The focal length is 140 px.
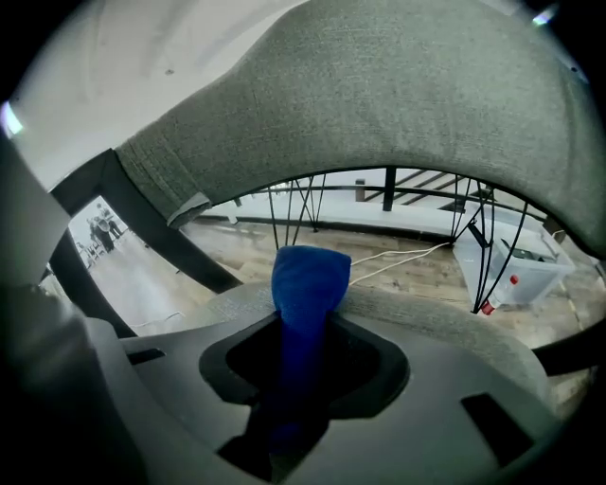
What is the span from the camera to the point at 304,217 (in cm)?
102.1

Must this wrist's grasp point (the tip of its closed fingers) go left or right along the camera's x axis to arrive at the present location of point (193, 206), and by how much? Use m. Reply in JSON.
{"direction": "left", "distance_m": 0.109}

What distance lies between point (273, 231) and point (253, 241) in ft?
0.55

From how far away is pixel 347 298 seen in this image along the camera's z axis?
125 mm

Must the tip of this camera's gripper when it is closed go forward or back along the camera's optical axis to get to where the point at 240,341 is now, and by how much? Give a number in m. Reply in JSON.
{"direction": "back", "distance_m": 0.052}

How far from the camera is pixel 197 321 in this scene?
0.12 metres

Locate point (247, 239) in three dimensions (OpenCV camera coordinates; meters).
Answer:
(-0.449, -0.021, 1.087)

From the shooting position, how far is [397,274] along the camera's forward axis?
1.961 ft

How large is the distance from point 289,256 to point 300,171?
95 mm

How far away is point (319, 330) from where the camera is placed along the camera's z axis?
84mm

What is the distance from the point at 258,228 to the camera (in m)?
1.18

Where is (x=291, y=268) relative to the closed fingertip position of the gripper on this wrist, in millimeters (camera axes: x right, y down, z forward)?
(-4, -32, 5)

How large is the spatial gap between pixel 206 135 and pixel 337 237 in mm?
845

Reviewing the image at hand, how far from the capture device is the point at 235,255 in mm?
952

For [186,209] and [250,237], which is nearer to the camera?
[186,209]

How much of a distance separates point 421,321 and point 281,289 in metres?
0.12

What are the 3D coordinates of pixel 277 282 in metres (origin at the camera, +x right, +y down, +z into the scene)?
(-0.021, 0.032, 0.108)

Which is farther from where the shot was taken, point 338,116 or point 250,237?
point 250,237

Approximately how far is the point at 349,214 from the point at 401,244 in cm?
37.5

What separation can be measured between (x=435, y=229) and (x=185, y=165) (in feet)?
3.33

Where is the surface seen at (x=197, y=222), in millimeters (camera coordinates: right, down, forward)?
(-1494, -276, 1722)

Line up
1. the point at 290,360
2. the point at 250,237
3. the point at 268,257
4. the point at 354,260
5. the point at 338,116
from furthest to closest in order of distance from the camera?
1. the point at 250,237
2. the point at 268,257
3. the point at 354,260
4. the point at 338,116
5. the point at 290,360

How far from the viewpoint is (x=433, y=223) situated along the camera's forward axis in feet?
2.21

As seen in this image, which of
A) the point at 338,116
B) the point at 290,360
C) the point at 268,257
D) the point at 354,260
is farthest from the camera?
the point at 268,257

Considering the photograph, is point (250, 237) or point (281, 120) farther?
point (250, 237)

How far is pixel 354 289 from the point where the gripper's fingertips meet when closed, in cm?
6.6

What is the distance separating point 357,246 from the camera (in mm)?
792
